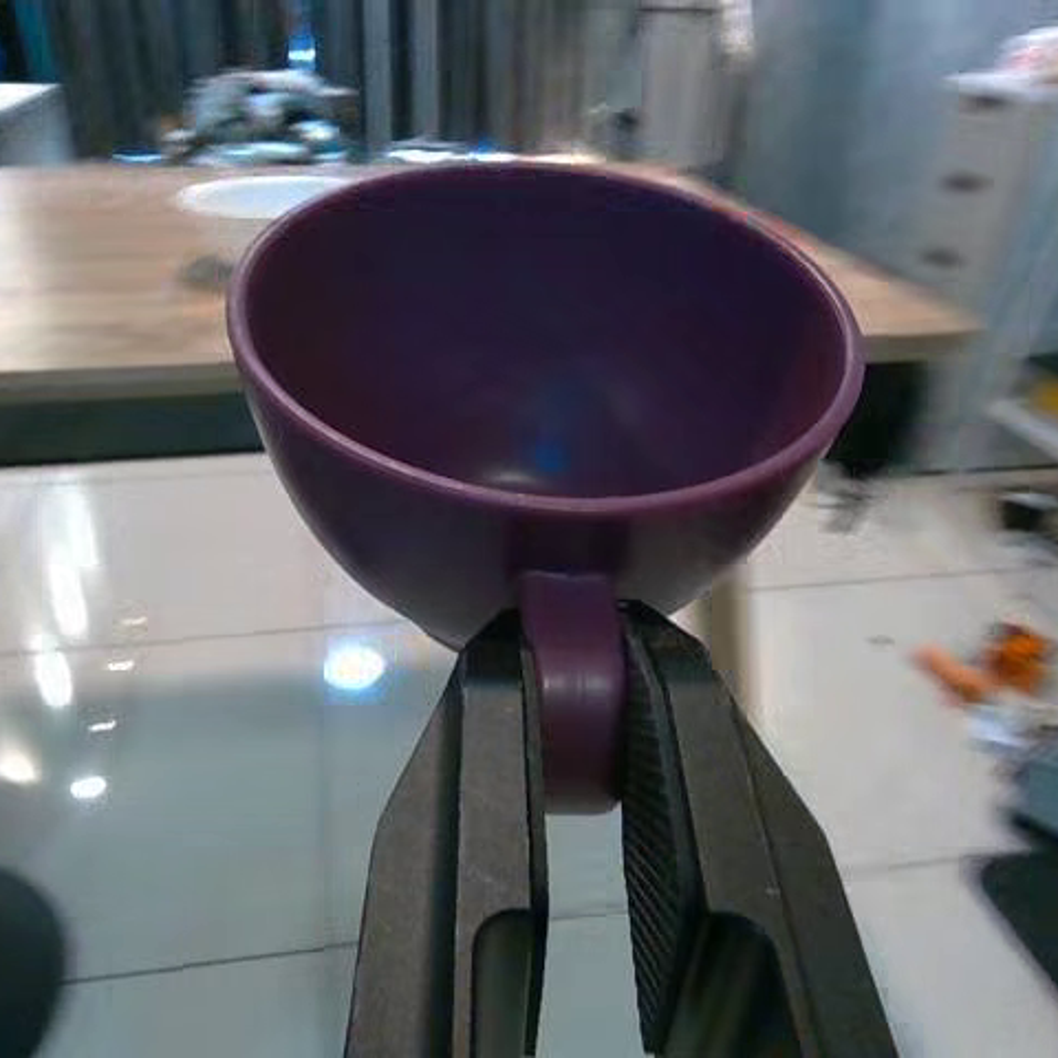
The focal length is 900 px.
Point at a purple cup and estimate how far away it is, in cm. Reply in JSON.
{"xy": [545, 391], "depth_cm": 17.6}
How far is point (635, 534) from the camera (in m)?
0.10
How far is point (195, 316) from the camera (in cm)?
58.8
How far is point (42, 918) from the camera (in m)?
0.89
